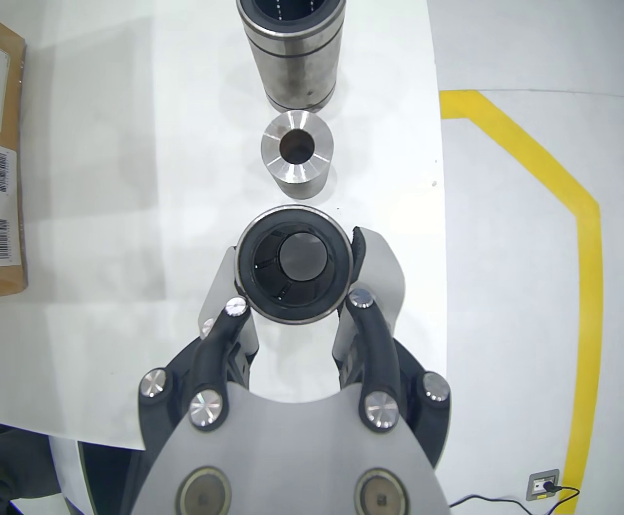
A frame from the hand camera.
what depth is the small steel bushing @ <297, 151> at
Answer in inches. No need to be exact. 5 in
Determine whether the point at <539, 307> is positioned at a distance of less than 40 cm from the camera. no
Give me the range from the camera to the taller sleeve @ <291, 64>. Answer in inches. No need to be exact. 5 in
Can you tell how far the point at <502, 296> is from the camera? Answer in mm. 710 mm
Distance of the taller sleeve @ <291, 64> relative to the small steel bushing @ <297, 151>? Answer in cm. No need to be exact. 4 cm
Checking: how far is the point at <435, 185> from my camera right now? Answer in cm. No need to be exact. 16 cm
